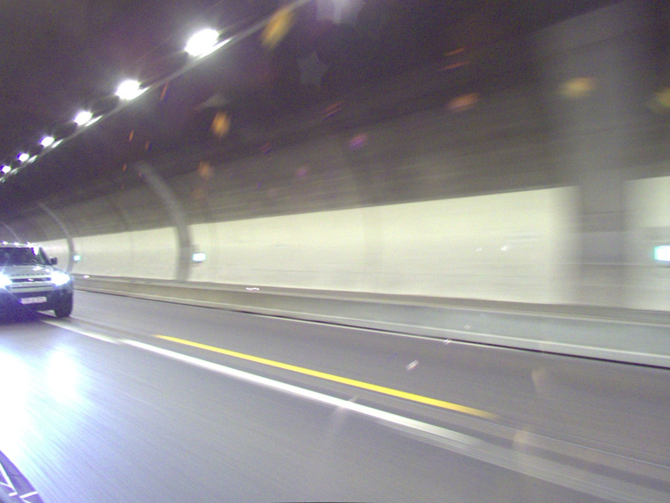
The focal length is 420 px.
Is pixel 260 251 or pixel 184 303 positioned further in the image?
pixel 260 251

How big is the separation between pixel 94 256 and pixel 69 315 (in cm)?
2541

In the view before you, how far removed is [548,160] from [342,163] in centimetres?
644

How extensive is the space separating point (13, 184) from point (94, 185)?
12.6 m

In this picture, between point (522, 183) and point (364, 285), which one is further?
point (364, 285)

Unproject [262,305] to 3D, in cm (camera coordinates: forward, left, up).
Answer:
(1037, 180, -131)

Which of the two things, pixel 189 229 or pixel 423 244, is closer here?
pixel 423 244

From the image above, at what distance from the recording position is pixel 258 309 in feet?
35.0

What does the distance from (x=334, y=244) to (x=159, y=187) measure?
11.7m

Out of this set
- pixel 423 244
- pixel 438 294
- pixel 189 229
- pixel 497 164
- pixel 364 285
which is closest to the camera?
pixel 497 164

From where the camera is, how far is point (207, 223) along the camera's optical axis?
2139 centimetres

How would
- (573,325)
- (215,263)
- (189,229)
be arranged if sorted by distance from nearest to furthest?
1. (573,325)
2. (215,263)
3. (189,229)

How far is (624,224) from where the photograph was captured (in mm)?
10161

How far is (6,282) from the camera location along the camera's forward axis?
10.7 metres

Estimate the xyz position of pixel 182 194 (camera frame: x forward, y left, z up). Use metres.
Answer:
(21.52, 7.93, 2.89)

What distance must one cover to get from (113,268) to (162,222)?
8146 millimetres

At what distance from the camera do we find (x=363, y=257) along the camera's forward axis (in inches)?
595

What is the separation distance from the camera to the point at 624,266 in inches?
398

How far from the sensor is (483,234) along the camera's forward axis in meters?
12.3

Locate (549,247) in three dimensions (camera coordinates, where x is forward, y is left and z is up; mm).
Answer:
(11195, -5684, 103)

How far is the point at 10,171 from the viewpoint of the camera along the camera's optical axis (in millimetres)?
29060

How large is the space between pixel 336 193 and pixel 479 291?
6.14m

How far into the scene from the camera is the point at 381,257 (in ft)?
47.9
